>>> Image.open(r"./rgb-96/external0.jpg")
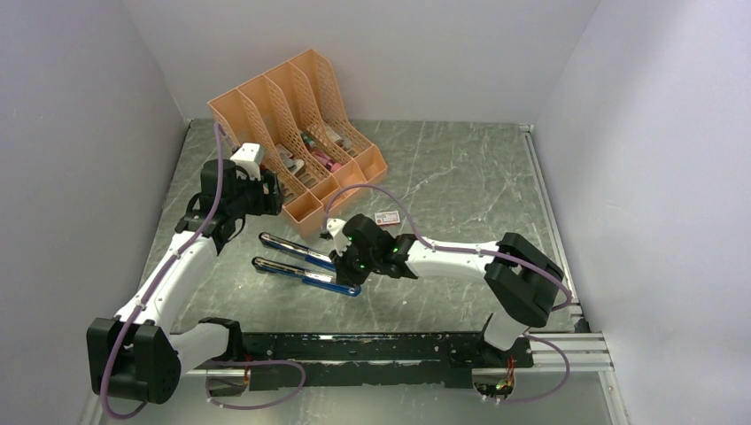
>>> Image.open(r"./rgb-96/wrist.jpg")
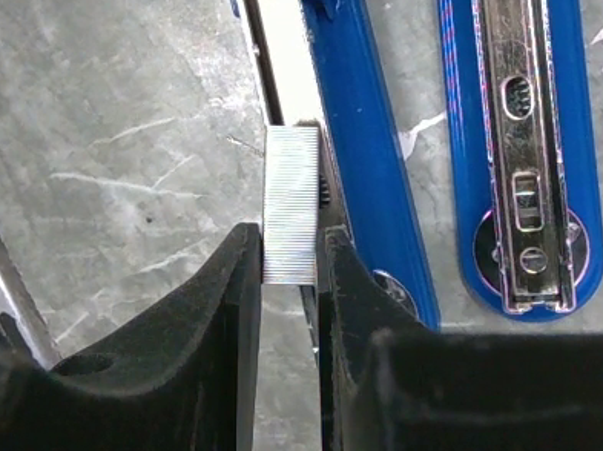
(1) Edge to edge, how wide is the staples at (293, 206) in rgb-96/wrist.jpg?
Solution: ~0.012 metres
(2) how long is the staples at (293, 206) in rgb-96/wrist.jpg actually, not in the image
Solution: ~0.034 metres
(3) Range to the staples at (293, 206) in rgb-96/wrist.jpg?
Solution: ~0.142 metres
